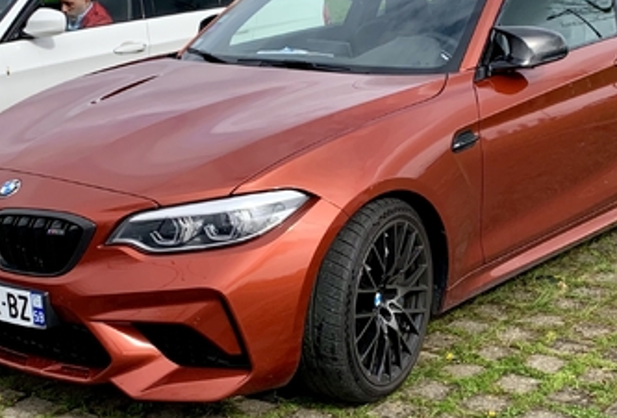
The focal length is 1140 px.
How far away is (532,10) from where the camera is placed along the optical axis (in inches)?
197

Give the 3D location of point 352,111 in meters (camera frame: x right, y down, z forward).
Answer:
(0.16, -0.36, 4.15)

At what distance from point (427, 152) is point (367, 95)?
0.33 meters

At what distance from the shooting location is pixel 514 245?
476 cm

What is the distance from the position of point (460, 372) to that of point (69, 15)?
4.08 metres

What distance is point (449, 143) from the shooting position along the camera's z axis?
14.1ft

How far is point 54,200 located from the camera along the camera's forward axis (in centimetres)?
386

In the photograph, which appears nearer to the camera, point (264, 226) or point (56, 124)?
point (264, 226)

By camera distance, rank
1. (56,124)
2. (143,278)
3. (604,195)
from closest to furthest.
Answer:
(143,278)
(56,124)
(604,195)

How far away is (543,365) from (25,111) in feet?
7.68

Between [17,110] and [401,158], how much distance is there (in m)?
1.72

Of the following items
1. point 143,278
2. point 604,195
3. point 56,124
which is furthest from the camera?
point 604,195

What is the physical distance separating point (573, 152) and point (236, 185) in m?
1.91

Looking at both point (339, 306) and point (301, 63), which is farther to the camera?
point (301, 63)

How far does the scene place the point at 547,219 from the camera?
4.93 metres

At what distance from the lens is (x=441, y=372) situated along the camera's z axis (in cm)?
440

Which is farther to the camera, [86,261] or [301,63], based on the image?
[301,63]

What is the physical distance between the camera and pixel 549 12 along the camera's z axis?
510 centimetres

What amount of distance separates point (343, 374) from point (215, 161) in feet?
2.78

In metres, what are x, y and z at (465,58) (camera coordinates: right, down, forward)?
(0.64, -0.61, 4.57)

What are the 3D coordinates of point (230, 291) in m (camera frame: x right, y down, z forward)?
(-0.25, 0.26, 3.61)

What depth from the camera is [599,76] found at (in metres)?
5.17

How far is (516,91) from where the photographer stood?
4.67m
